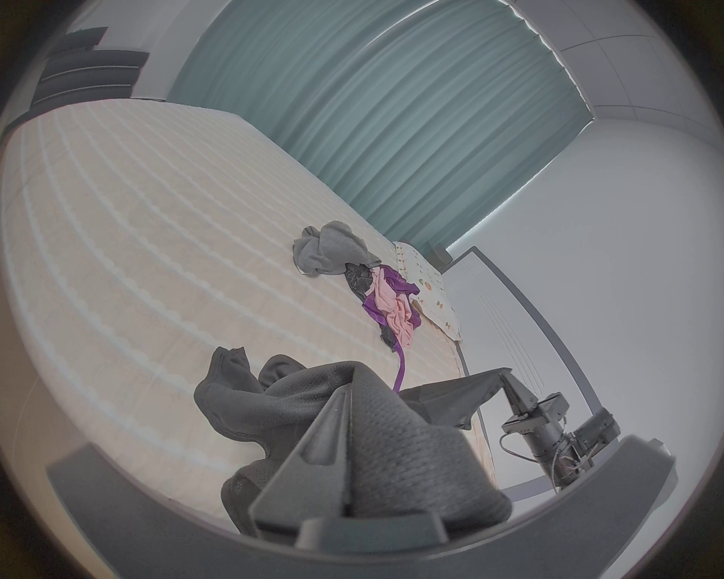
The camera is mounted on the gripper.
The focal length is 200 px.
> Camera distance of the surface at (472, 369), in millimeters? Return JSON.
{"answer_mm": 808}
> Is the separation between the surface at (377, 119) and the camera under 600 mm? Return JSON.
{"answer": false}
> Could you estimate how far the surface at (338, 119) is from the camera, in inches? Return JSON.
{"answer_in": 47.6}
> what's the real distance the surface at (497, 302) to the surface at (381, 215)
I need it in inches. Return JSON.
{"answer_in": 45.5}
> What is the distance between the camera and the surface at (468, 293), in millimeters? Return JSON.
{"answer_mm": 1134}
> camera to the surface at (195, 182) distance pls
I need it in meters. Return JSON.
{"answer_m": 0.368}
